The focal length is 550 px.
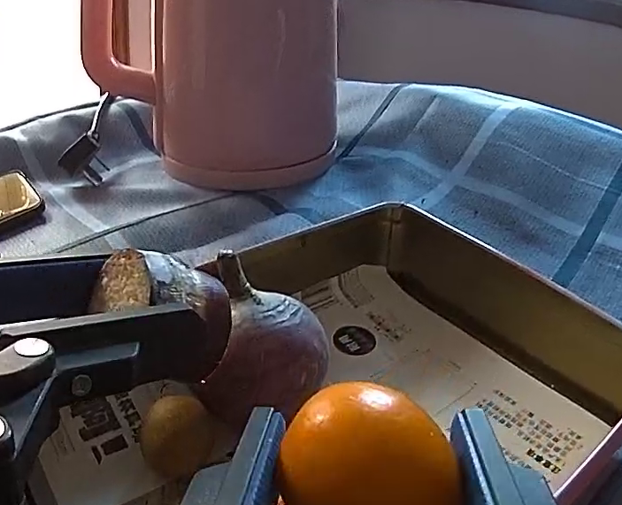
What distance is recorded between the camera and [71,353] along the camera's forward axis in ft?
0.349

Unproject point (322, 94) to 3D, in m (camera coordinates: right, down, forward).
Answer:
(0.007, -0.113, 0.378)

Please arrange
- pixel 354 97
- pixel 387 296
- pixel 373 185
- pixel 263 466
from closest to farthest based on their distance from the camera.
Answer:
pixel 263 466 < pixel 387 296 < pixel 373 185 < pixel 354 97

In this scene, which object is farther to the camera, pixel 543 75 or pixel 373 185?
pixel 543 75

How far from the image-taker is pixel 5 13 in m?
0.927

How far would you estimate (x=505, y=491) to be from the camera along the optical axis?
8.3 centimetres

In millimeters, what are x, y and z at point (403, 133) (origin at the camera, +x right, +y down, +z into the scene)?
(70, -92, 409)

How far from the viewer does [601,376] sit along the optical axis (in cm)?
18.9

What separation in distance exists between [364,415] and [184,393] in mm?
118

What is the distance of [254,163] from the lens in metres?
0.368

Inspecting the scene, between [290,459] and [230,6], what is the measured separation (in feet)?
1.010

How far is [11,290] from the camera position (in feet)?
0.445

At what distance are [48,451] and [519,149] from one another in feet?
1.094

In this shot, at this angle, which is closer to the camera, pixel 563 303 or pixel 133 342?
pixel 133 342

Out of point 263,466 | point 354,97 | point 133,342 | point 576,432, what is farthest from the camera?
point 354,97

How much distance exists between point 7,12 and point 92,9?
2.720 feet

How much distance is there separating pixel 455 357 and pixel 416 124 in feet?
0.769

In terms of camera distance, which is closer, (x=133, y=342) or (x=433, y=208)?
(x=133, y=342)

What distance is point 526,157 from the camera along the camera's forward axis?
13.66 inches

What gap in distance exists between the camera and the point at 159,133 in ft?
1.288

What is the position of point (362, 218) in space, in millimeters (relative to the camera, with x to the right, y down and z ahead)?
(23, -16, 247)

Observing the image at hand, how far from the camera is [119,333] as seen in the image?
0.380ft

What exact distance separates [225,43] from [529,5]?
3.456 ft
